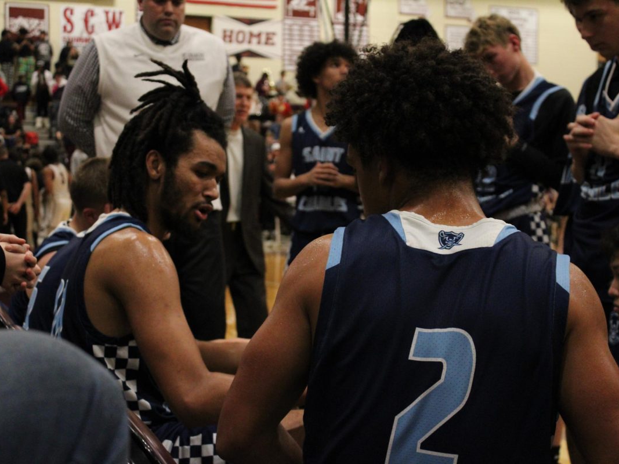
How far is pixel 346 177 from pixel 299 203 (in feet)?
1.08

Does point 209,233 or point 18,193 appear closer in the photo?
point 209,233

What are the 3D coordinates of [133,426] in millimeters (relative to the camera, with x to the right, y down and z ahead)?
(-312, 346, 1470)

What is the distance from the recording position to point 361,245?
1376 millimetres

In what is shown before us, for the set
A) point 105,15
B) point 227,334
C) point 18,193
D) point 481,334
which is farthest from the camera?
point 105,15

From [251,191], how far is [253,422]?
3504 mm

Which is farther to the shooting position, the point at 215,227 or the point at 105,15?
the point at 105,15

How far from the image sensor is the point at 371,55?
1.58 meters

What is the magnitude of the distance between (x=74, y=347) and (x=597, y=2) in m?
2.42

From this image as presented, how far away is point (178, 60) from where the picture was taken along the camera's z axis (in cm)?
347

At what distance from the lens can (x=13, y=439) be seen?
0.65 meters

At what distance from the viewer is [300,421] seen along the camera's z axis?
205 cm

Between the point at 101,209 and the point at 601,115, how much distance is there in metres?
1.83

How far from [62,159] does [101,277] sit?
55.2 ft

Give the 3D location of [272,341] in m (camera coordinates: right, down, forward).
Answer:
(-0.06, 0.18, 1.39)

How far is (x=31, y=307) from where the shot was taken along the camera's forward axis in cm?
233

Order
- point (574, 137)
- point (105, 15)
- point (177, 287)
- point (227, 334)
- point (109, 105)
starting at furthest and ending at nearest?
point (105, 15)
point (227, 334)
point (109, 105)
point (574, 137)
point (177, 287)

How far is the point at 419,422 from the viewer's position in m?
1.32

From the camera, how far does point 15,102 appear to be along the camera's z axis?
65.9 feet

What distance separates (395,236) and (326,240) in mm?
117

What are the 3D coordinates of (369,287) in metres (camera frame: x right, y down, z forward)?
(0.10, 0.09, 1.34)

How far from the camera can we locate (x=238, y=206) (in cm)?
477

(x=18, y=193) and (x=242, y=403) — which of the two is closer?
(x=242, y=403)
